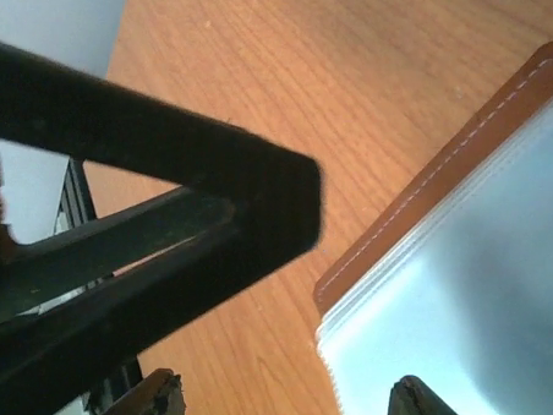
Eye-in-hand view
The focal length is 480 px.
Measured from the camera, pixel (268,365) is 19 cm away.
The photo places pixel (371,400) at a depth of 13 cm.
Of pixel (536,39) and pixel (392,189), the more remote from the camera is pixel (392,189).
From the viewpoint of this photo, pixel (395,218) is 14 cm away.
